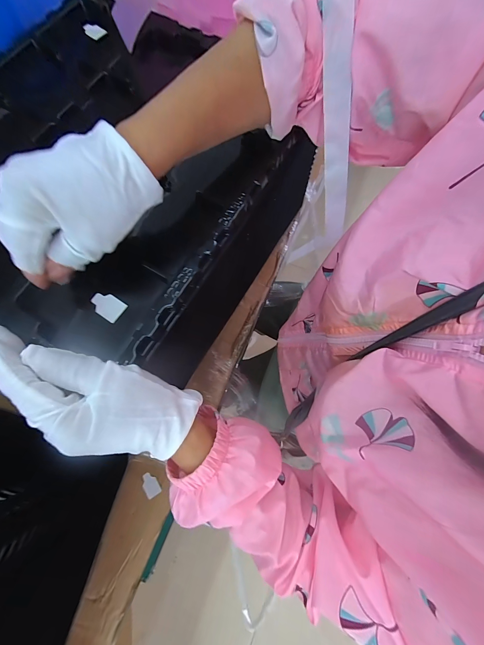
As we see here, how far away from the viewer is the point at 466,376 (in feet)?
0.496

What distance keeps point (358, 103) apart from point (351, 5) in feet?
0.169

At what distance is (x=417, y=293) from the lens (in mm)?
200

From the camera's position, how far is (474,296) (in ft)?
0.525

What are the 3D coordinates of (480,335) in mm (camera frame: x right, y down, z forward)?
(136, 7, 150)

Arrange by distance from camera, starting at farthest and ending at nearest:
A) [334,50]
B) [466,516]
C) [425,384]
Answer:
[334,50]
[425,384]
[466,516]

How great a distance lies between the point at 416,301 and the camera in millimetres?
203

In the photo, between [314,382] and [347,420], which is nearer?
[347,420]

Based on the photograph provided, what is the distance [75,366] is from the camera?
0.171m

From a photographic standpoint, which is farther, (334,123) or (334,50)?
(334,123)

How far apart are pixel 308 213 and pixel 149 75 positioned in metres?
0.305

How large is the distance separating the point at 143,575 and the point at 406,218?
45.5cm

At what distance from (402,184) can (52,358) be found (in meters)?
0.265

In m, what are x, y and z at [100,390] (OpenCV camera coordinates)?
(-0.086, 0.041, 0.161)

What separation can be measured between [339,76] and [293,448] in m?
0.552

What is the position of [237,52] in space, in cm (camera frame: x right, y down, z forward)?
(-0.3, -18.1, 17.6)

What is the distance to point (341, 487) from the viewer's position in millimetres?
226

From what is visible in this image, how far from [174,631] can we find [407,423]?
1.434 m

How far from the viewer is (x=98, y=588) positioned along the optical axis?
0.998 feet

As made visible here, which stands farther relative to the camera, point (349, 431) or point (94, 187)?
point (349, 431)

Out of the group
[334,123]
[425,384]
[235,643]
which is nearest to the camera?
[425,384]

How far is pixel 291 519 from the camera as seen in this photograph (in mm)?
227

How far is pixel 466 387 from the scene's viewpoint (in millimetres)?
148
